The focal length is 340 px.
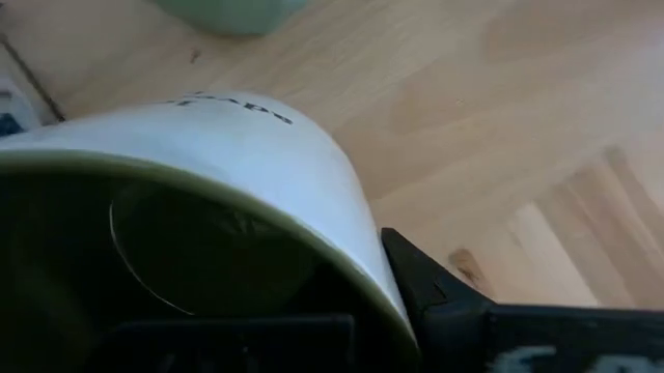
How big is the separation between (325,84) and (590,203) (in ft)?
0.52

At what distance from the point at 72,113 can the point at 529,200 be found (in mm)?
201

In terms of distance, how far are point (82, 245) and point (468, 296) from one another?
0.380 ft

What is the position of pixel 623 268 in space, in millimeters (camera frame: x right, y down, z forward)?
(158, 45, 186)

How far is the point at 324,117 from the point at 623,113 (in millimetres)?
122

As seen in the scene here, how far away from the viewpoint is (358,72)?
13.9cm

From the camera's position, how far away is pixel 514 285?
0.19 m

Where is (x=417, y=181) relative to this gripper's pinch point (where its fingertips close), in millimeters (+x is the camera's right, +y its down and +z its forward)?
(22, -21, 33)

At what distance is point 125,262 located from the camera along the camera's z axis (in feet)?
0.40

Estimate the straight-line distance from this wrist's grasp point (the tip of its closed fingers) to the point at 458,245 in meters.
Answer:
0.05

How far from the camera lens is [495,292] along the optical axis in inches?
7.49

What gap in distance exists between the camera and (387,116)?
0.460 ft

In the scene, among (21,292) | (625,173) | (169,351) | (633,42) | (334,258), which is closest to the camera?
(169,351)

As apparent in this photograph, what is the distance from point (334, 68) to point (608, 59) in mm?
110

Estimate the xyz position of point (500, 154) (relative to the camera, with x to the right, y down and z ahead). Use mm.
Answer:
(67, -14, 139)

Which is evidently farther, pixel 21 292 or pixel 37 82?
pixel 37 82

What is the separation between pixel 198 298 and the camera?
127 millimetres

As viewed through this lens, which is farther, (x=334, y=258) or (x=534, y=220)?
(x=534, y=220)

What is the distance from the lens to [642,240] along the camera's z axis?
7.26 inches

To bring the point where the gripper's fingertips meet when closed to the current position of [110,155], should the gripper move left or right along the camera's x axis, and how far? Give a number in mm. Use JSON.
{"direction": "left", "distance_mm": 45}

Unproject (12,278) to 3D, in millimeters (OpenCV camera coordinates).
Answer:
(-86, 24, 88)

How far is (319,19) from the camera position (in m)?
0.14

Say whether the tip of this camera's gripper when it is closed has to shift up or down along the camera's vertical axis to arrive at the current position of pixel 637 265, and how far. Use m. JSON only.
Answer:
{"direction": "down", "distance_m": 0.025}

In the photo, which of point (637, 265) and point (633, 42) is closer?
point (633, 42)

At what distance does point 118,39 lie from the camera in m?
0.14

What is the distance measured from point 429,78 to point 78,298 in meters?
0.15

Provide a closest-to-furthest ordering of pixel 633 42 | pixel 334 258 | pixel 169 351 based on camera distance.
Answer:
pixel 169 351, pixel 334 258, pixel 633 42
